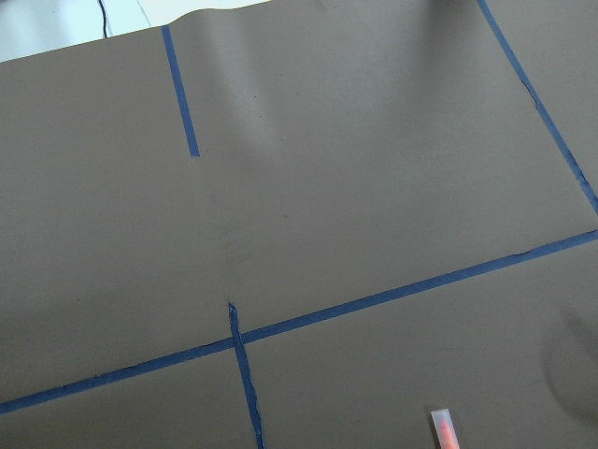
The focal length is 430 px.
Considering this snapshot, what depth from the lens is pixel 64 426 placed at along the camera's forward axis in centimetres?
39.6

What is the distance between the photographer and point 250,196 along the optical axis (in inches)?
18.56

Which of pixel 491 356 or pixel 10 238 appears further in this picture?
pixel 10 238

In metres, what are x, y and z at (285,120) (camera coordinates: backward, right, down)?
(-0.503, -0.016, -0.124)

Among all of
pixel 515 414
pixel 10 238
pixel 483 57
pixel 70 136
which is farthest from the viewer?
pixel 483 57

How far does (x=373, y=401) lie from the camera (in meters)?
0.401

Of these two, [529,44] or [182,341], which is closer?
[182,341]

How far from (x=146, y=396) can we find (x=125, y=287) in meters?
0.107

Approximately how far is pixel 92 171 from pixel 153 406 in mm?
260

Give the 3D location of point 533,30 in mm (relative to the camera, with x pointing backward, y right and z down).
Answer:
(-544, 295, -247)

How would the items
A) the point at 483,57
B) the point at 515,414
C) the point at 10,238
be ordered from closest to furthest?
the point at 515,414, the point at 10,238, the point at 483,57

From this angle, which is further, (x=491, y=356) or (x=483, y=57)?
(x=483, y=57)

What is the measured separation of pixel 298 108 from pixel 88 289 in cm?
30.1

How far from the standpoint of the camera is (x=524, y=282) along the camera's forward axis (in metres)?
0.437

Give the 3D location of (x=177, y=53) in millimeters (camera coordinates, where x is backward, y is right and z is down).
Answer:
(-536, -150, -214)

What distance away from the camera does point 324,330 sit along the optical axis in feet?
1.389

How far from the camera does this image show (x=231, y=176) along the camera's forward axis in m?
0.480

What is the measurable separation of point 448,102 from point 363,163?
13.1 cm

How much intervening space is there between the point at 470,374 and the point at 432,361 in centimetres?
3.7

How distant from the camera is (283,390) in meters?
0.405

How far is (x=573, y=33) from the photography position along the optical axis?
21.36 inches

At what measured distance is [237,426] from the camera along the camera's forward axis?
39.5 centimetres

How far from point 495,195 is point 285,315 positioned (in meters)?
0.259
